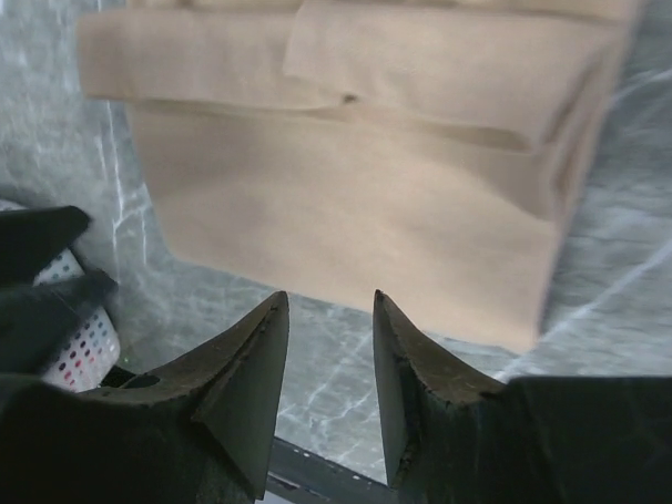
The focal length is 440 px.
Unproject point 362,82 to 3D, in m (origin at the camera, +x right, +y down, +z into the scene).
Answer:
(0.010, -0.063, 0.161)

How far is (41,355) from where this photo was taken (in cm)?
17.1

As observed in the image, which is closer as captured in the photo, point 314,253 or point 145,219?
point 314,253

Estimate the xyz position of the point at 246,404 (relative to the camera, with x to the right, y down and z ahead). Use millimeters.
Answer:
(-19, 32, 92)

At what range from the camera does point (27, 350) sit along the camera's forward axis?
16.8 centimetres

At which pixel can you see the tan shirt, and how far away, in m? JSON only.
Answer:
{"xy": [358, 206], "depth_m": 0.219}

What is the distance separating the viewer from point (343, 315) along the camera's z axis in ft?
0.943

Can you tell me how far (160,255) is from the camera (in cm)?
33.7

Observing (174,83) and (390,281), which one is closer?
(174,83)

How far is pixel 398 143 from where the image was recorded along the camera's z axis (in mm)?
187

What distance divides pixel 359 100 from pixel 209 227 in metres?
0.147

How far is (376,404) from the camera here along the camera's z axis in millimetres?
330

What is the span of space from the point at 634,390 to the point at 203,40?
20.6 centimetres

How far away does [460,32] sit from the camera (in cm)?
13.7

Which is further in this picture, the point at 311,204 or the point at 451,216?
the point at 311,204

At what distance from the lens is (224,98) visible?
0.192 meters

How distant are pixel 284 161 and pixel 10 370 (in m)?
0.146

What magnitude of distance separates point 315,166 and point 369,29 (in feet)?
0.266
